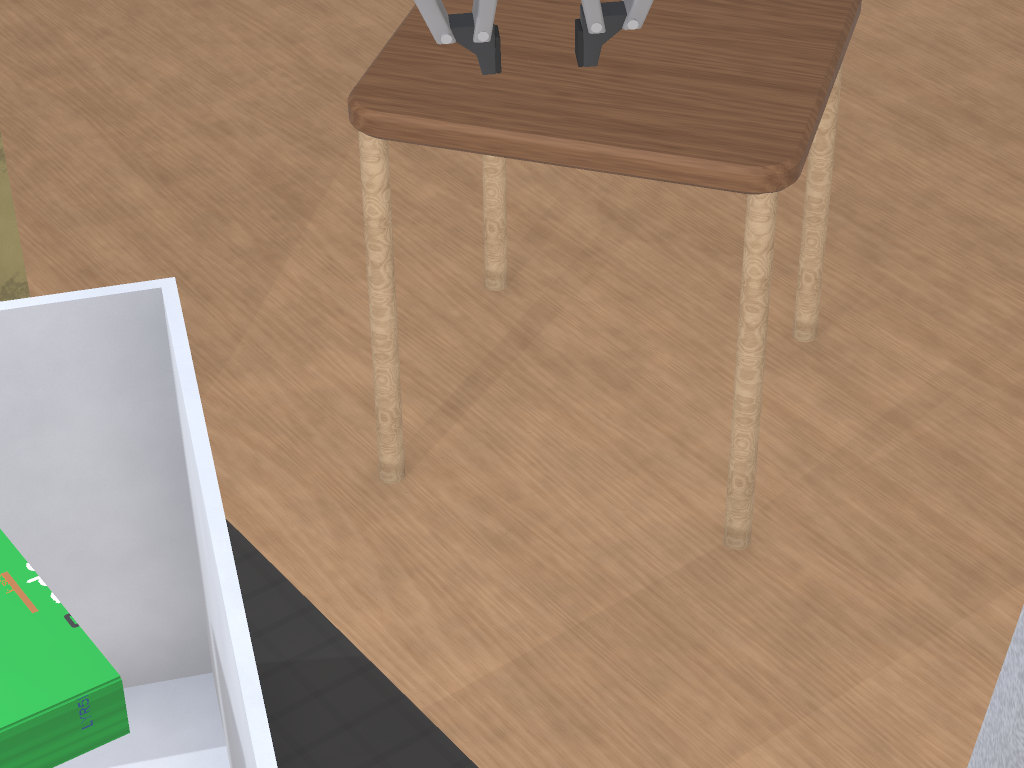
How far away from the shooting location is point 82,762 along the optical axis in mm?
936

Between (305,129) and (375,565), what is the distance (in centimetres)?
89.5

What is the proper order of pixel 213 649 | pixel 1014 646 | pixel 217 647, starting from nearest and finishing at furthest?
pixel 1014 646 < pixel 217 647 < pixel 213 649

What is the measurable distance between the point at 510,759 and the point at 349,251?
0.875 m

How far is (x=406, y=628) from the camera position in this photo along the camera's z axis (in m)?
2.093

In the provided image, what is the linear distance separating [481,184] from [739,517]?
0.769m

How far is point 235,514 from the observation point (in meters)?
2.234

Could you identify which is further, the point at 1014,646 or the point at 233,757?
the point at 233,757

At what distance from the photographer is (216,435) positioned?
2.341 m

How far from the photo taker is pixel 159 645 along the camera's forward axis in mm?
962

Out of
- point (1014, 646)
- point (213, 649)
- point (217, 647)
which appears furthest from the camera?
point (213, 649)

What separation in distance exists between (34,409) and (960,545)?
1.481 meters

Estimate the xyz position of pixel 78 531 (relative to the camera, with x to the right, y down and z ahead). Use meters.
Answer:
(-0.187, 0.064, 0.912)

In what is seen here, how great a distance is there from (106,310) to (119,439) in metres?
0.066

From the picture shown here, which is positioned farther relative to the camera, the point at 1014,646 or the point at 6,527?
the point at 6,527

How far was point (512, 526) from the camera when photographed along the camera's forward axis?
2.214m

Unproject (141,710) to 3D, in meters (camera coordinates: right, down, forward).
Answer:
(-0.169, 0.149, 0.961)

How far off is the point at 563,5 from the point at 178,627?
1.318 meters

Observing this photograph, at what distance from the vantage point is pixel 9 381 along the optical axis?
33.76 inches

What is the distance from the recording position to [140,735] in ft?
3.111

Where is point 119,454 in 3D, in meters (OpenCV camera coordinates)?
(-0.166, 0.030, 0.893)

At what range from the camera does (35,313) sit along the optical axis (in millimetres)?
841

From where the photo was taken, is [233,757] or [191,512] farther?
[191,512]
